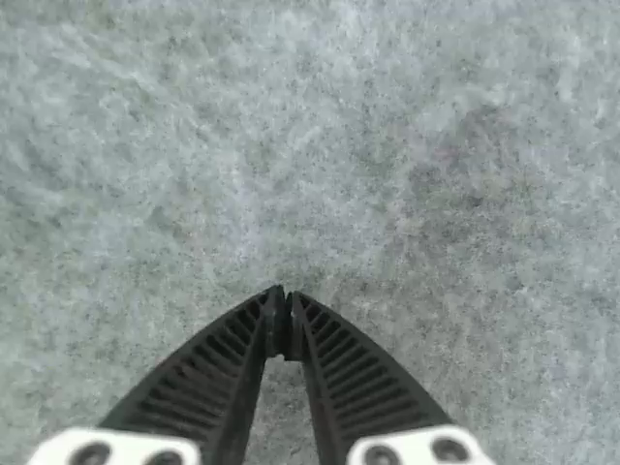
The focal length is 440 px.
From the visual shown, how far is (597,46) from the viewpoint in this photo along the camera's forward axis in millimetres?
163

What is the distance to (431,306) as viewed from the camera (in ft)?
0.500

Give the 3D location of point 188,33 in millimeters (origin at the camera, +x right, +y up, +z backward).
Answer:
(-43, 64, -141)

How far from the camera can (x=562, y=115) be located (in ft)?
0.529

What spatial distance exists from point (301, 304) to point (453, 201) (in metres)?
0.067

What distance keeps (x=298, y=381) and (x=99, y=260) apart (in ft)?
0.241

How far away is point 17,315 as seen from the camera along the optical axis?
0.427 ft

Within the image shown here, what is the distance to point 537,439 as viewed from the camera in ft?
0.517

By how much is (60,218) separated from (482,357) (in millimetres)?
146

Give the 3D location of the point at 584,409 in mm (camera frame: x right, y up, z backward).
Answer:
(97, -65, -160)

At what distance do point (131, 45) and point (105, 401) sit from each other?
110mm

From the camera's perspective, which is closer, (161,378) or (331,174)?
(161,378)

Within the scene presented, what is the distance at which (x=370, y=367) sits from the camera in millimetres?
99

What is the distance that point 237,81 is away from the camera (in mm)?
143

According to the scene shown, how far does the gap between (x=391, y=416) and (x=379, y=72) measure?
0.113m

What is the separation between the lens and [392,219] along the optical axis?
15.2 centimetres

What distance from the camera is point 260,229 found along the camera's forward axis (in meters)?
0.144

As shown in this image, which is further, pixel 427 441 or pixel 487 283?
pixel 487 283

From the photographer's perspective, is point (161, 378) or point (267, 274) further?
point (267, 274)

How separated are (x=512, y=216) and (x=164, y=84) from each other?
12.7 centimetres

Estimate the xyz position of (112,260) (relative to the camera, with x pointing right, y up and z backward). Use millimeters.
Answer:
(-64, -8, -136)
